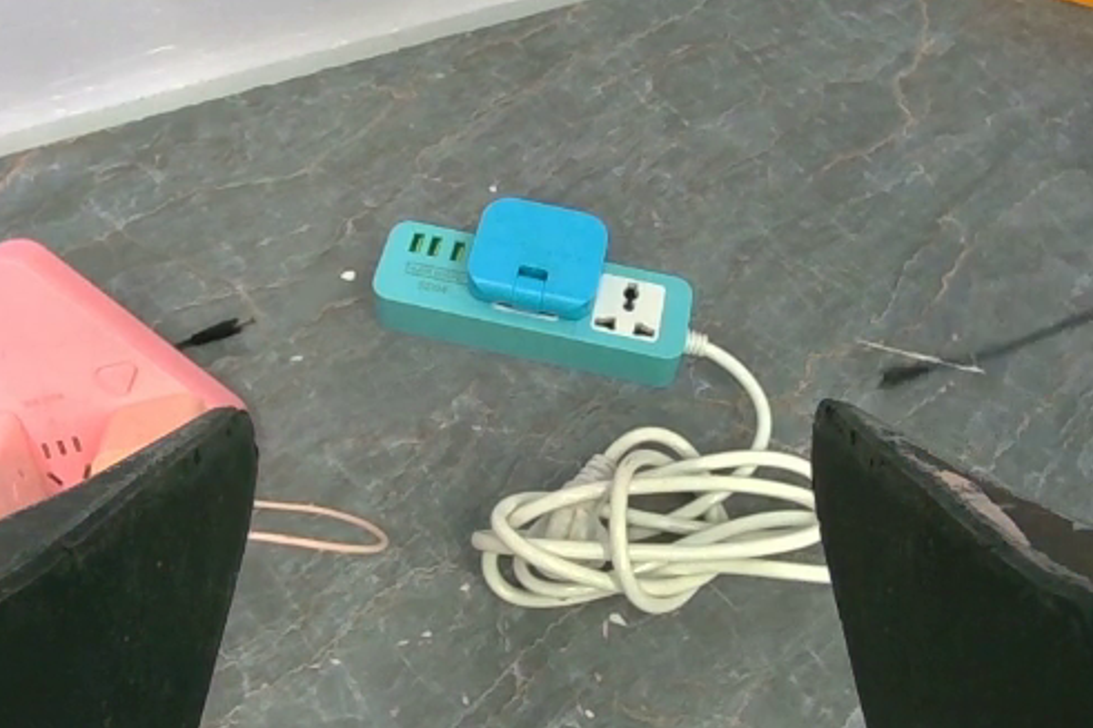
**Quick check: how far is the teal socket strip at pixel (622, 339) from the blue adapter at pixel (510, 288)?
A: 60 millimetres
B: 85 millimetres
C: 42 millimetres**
A

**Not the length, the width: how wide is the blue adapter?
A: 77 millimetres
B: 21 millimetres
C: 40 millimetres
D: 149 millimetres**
A

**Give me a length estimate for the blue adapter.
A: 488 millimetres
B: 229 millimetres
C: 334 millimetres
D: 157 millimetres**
D

